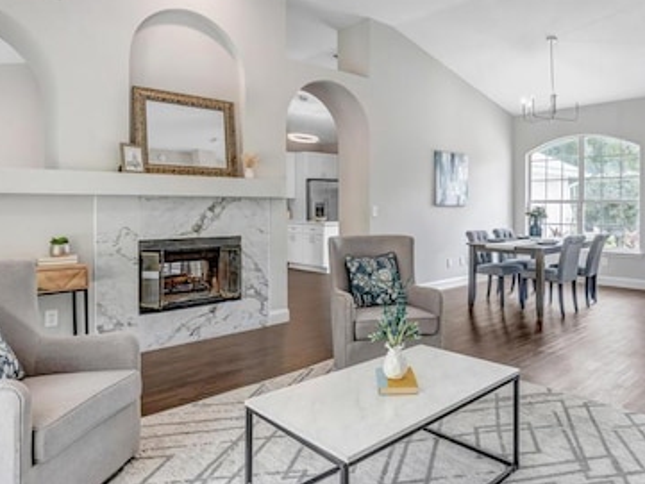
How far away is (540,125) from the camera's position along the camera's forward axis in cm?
773

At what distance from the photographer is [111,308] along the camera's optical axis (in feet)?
14.2

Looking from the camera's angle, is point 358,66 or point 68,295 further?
point 358,66

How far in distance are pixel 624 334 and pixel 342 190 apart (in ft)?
11.6

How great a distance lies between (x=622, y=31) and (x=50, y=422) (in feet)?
20.3

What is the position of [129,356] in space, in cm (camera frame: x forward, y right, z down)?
(253, -87, 52)

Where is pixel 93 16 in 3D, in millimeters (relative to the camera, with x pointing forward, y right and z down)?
(4093, -1747, -1764)

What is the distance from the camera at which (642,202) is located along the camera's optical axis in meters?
6.68

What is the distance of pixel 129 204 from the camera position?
4374mm

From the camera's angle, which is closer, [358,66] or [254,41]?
[254,41]

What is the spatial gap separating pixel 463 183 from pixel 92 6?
5015 millimetres

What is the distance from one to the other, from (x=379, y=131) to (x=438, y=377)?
4252 mm

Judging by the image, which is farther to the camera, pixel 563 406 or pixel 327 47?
pixel 327 47

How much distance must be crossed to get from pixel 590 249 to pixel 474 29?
296 cm

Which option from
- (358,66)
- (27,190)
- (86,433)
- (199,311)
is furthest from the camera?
(358,66)

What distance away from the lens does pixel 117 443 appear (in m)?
2.39

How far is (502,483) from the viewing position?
216cm

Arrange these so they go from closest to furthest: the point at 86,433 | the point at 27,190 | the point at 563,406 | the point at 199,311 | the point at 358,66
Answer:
the point at 86,433
the point at 563,406
the point at 27,190
the point at 199,311
the point at 358,66

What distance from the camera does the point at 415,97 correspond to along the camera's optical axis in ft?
21.0

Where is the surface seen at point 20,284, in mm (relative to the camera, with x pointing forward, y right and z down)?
(2612, -1398, 190)

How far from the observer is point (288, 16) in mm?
5782

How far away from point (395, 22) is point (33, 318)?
16.3 feet

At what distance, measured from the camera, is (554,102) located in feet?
21.7
